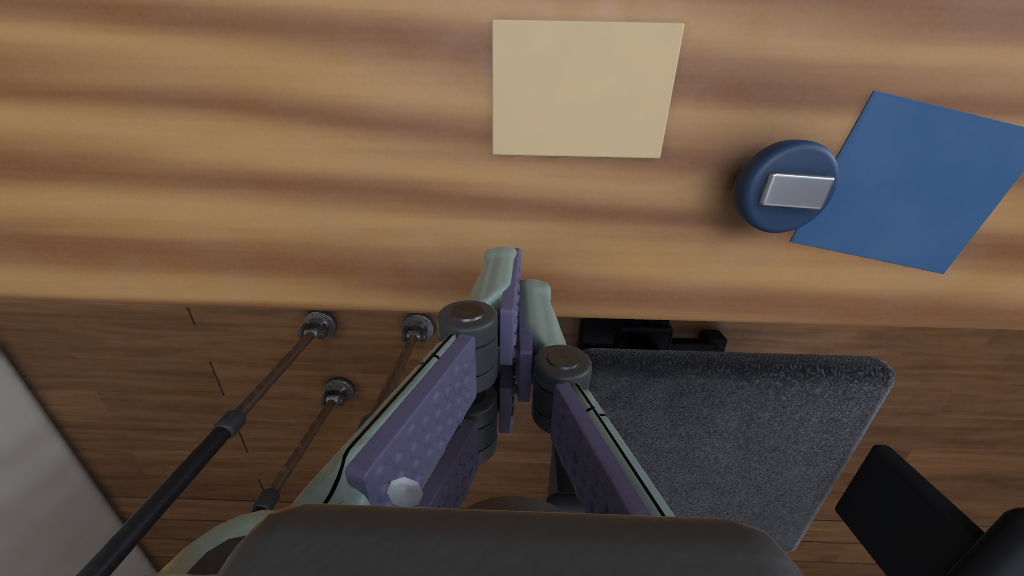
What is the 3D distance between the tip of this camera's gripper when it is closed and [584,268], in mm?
106

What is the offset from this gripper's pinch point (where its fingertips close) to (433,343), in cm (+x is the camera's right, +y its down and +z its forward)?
(-24.6, 16.2, 101.0)

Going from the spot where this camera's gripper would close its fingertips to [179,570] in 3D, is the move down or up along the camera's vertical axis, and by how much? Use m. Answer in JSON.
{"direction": "down", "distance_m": 0.019}

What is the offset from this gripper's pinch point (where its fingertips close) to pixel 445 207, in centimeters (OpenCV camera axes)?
(-4.0, -5.8, 7.9)

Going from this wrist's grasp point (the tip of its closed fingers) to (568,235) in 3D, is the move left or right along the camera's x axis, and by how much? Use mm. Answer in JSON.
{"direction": "right", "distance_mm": 32}

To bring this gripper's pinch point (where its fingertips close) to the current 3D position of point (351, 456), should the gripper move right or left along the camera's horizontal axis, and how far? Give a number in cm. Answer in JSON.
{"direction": "left", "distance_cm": 2.5}

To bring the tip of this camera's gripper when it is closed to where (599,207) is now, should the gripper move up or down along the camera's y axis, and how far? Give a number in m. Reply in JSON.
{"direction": "up", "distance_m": 0.057}

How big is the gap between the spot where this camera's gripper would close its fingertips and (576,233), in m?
0.102

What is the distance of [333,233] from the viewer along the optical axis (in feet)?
0.721

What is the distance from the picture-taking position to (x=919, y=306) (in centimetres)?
23.2

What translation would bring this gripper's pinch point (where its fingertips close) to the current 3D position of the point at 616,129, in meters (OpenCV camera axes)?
(0.052, -0.094, 0.058)

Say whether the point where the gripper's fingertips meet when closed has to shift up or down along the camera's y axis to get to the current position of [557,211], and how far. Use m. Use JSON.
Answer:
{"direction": "up", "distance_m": 0.056}

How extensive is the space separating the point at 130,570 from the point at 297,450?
1486 millimetres

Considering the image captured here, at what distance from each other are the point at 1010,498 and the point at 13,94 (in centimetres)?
261.8

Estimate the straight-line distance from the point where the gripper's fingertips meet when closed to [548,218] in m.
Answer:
0.098

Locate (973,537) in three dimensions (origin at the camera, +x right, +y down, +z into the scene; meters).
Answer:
(0.621, 0.336, 0.493)

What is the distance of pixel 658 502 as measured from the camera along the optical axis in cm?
6.5

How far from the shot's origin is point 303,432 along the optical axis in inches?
52.04

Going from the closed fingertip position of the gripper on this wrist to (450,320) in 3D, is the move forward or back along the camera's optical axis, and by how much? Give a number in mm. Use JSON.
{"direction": "back", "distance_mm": 46}

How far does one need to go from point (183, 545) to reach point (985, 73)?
8.444 feet
